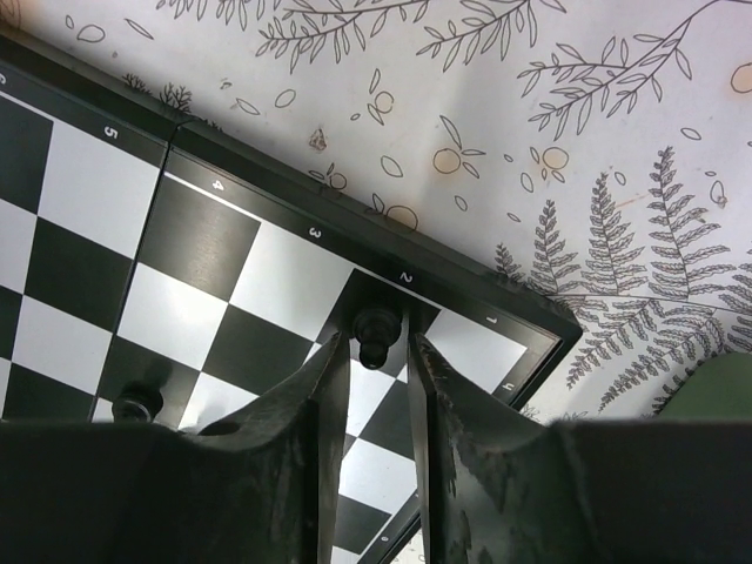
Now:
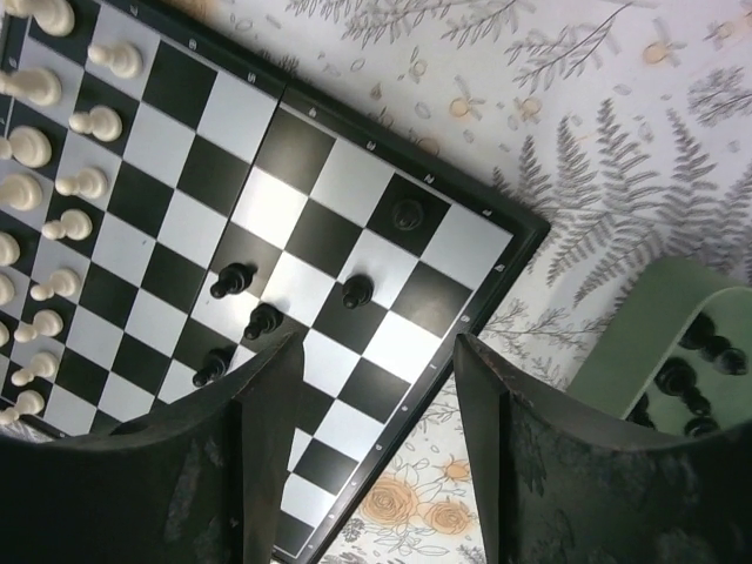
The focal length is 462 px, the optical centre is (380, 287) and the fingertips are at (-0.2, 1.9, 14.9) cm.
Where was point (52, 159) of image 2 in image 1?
out of view
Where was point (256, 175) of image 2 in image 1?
[144, 275]
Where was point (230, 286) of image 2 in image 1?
[132, 416]
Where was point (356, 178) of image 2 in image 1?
[297, 276]
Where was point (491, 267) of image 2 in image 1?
[497, 385]
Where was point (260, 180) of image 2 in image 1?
[151, 281]
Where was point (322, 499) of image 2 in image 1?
out of view
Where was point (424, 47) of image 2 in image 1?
[391, 69]
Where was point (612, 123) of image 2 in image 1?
[672, 182]
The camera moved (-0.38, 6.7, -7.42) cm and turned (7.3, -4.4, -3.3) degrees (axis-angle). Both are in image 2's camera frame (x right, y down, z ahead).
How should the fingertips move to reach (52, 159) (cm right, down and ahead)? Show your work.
Match in image 1: out of view, so can't triangulate
Estimated depth ~ 24.2 cm
Right of the camera ~ -17.5 cm
Down from the camera ~ -6.8 cm
Offset = (right, down, depth) - fingertips = (-17.5, -6.8, 24.2) - (-0.2, 1.9, 14.9) = (-17.3, -8.7, 9.3) cm
Between the fingers? no
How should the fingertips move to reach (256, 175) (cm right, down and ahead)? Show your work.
Match in image 1: (144, 275)
Lens distortion: small
With the camera's turn undone = (144, 275) rotated by (-7.3, 4.4, 3.3) degrees = (186, 321)
Parallax in y = 321 - 175 = 146 px
Pixels from centre = 321 - 287 = 34 px
Depth = (focal length * move down - pixels from centre * move ahead) / parallax = (462 * 6.7 - 34 * (-7.42)) / 146 = (3095.4 - (-252.28)) / 146 = 3347.68 / 146 = 22.9 cm
Right of the camera = (x - centre x) * depth / focal length = (256 - 380) * 22.9 / 462 = -6.1 cm
Down from the camera = (y - centre y) * depth / focal length = (175 - 287) * 22.9 / 462 = -5.6 cm
Offset = (right, down, depth) - fingertips = (-6.1, -5.6, 22.9) - (-0.2, 1.9, 14.9) = (-5.9, -7.5, 8.0) cm
Between the fingers? no
